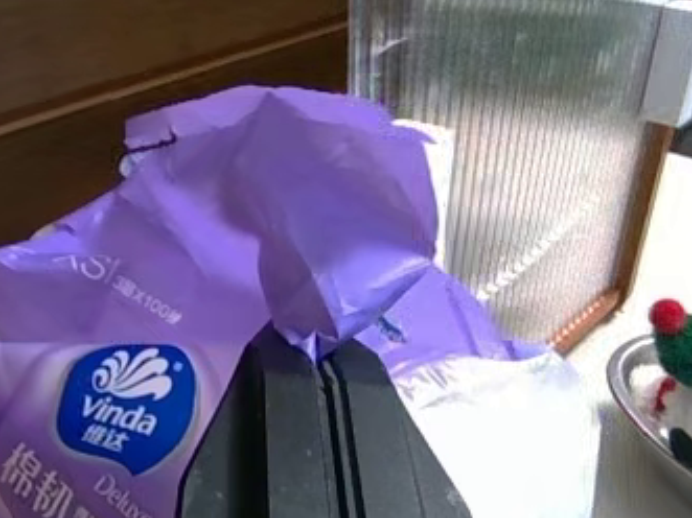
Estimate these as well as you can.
Comparing the point at (277,153) and the point at (245,51), the more distant object is the point at (245,51).
The 3D distance between the point at (245,51) and the point at (277,153) comes to 339 mm.
Ranking the point at (414,34) and the point at (136,462) by depth, the farther comes out as the point at (414,34).
The z-distance from the camera to the point at (182,232) is 124 mm.
From the lens, the point at (404,134) is about 113 mm away.
